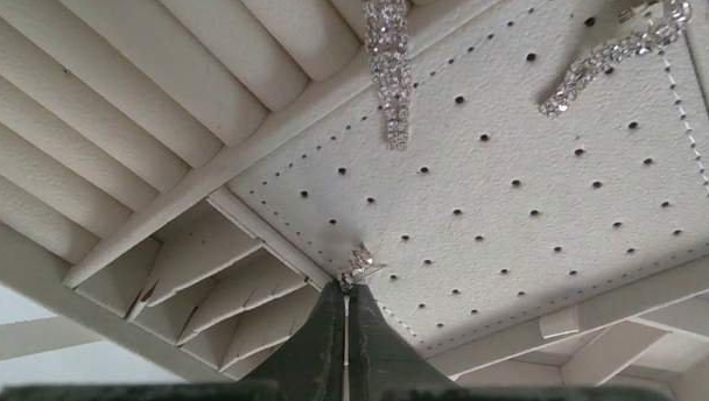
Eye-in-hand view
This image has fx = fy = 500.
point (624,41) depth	9 centimetres.
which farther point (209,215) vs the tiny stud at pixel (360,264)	Point (209,215).
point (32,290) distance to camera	14 centimetres.
